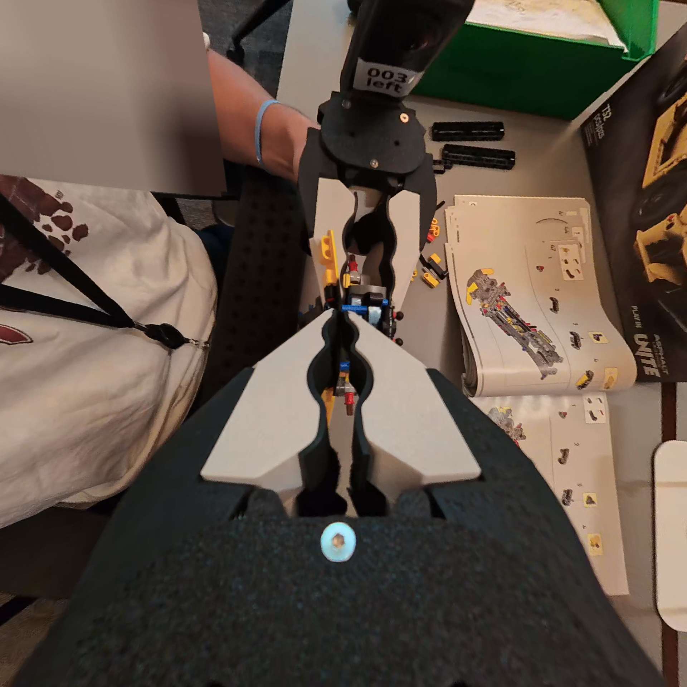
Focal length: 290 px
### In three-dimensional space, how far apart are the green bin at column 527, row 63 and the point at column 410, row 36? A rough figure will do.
around 356 mm

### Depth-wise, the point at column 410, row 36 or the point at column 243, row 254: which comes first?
the point at column 410, row 36

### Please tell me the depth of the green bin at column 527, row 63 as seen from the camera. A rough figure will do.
around 359 mm

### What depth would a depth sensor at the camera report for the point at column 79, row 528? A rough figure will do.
around 357 mm

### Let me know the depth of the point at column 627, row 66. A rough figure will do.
around 347 mm

